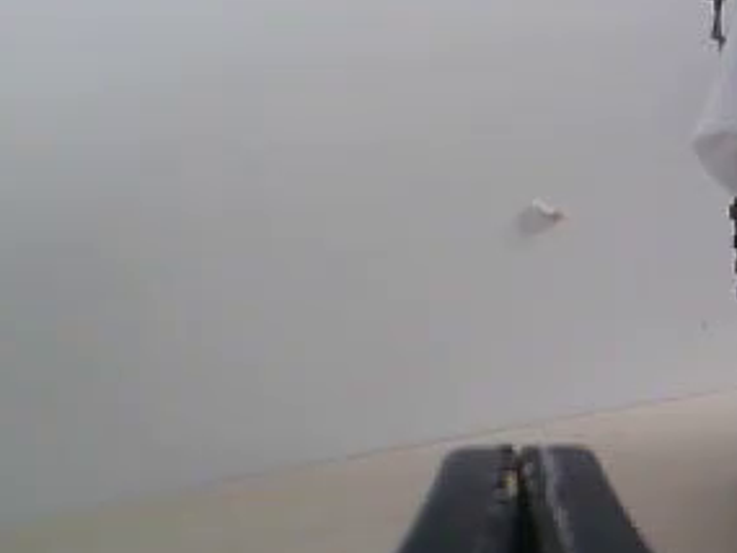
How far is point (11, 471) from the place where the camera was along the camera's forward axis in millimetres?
712

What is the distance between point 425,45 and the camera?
26.17 inches

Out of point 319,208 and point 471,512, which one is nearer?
point 471,512

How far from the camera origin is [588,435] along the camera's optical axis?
0.707 m

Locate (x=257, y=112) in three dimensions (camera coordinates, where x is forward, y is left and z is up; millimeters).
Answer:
(668, 57, 86)

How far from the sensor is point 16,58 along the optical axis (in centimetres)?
65.1

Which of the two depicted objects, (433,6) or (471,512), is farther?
(433,6)

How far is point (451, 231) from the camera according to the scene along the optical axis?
0.695m

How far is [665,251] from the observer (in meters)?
0.709

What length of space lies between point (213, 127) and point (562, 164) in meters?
0.188

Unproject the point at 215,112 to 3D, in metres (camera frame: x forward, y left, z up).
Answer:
(0.666, 0.078, 0.085)

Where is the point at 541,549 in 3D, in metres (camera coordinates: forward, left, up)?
(0.096, -0.013, -0.020)

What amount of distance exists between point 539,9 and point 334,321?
20.3 cm

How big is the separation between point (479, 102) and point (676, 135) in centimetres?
11.3

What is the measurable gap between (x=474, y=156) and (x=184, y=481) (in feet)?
0.785

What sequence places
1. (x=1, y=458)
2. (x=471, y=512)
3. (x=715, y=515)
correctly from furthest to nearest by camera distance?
(x=1, y=458) > (x=715, y=515) > (x=471, y=512)

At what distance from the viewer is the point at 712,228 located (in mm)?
707

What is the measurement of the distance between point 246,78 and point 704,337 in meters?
0.298

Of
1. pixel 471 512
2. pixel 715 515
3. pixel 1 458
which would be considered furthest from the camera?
pixel 1 458

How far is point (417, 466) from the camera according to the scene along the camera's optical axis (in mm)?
701

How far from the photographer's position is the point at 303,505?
0.679 metres

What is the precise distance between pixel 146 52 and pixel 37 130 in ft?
0.219
